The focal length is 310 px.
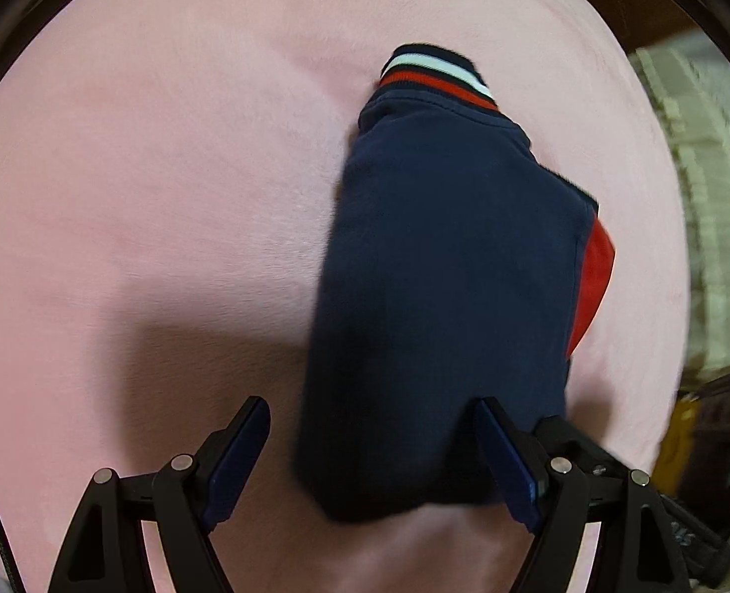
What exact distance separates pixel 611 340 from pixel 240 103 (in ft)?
0.966

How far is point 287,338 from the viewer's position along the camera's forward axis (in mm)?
118

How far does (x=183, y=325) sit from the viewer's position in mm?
105

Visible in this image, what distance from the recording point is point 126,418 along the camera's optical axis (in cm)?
9.2

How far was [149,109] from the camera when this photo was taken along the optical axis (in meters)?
0.103

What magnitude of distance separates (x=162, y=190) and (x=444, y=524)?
219mm

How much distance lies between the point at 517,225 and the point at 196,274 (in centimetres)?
13.6

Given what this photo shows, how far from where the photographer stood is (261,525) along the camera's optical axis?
0.342ft

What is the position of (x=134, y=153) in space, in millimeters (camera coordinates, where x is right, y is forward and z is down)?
(-106, 100, -69)

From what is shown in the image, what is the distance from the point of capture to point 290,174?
122 mm

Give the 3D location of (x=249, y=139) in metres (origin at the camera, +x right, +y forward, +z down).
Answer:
(-0.051, 0.118, -0.071)

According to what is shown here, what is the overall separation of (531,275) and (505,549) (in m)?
0.196

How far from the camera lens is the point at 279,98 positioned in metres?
0.124

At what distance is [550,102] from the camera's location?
7.51 inches

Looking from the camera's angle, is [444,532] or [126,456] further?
[444,532]

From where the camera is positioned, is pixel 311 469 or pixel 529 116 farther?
pixel 529 116

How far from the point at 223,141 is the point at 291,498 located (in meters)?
0.162

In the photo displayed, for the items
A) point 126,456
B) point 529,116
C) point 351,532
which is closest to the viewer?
point 126,456

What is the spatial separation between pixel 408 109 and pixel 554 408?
0.163m

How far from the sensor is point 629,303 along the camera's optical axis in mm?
200

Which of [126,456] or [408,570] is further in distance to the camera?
[408,570]

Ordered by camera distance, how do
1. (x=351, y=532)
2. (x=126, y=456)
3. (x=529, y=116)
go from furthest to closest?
(x=529, y=116), (x=351, y=532), (x=126, y=456)

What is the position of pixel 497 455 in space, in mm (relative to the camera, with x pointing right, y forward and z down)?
(43, 82, 51)
